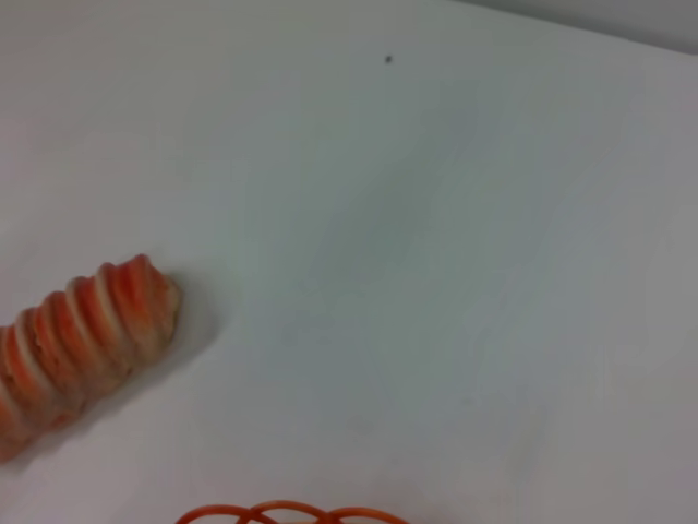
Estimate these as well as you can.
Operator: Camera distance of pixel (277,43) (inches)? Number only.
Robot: 17.7
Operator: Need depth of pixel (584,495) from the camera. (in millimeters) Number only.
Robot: 260
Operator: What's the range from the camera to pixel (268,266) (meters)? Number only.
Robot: 0.358
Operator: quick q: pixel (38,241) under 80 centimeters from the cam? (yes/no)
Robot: Yes
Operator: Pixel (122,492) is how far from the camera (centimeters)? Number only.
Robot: 31.6
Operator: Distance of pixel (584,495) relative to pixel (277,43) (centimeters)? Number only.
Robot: 33.8
